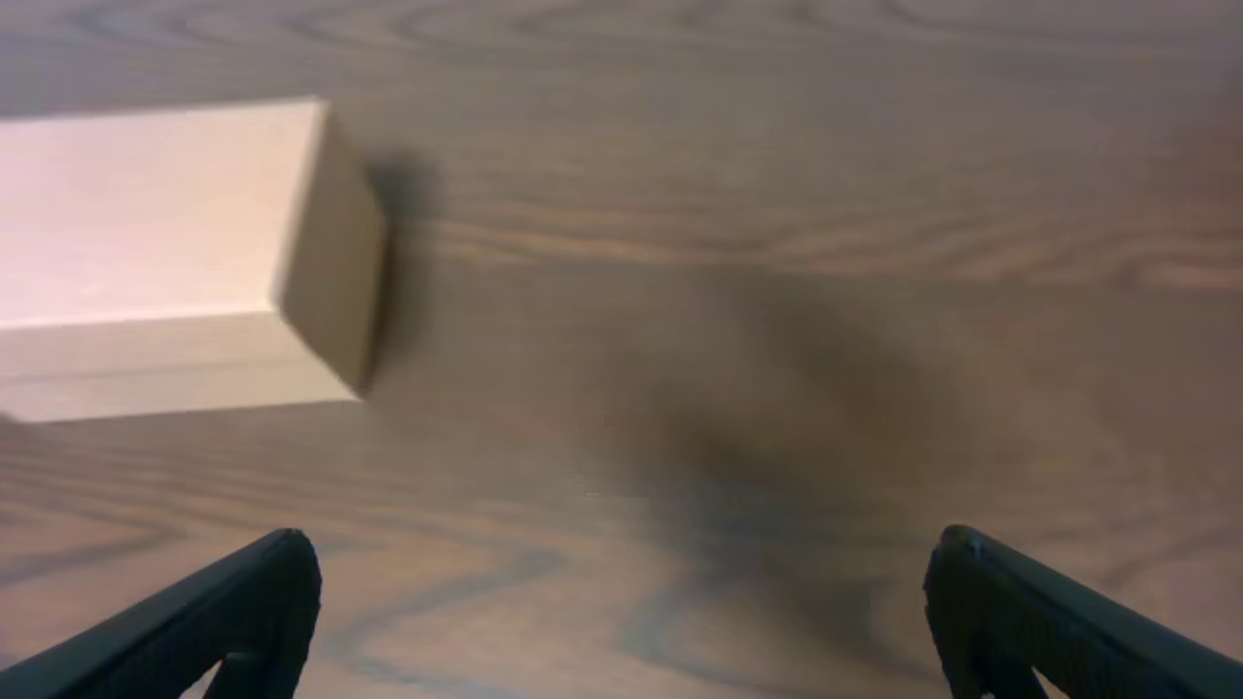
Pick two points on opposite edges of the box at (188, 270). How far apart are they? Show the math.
True size ≈ 15.8 cm
Edge pixels: (177, 110), (198, 408)
Size in pixels = √((198 - 177)² + (408 - 110)²) = 299 px
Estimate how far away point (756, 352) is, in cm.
36.2
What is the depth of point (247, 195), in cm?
29.6
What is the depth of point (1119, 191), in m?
0.413
